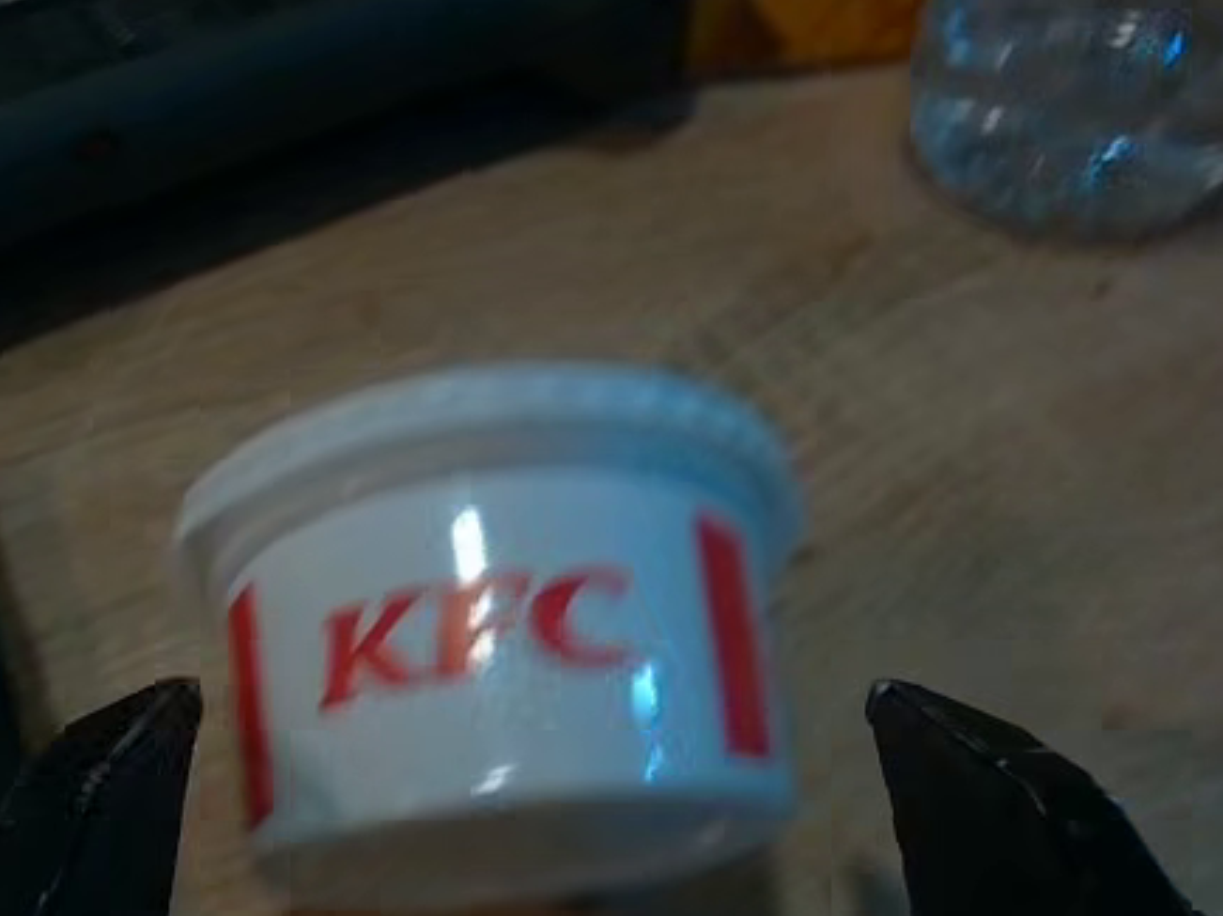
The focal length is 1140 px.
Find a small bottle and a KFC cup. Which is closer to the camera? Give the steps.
Small bottle: pixel (1106, 60), depth ≈ 18.7 cm
KFC cup: pixel (491, 579), depth ≈ 9.9 cm
Compare the depths: 9.9 < 18.7
Closer to the camera: KFC cup
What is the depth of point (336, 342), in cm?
20.4
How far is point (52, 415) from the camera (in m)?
0.195
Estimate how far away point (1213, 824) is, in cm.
14.2
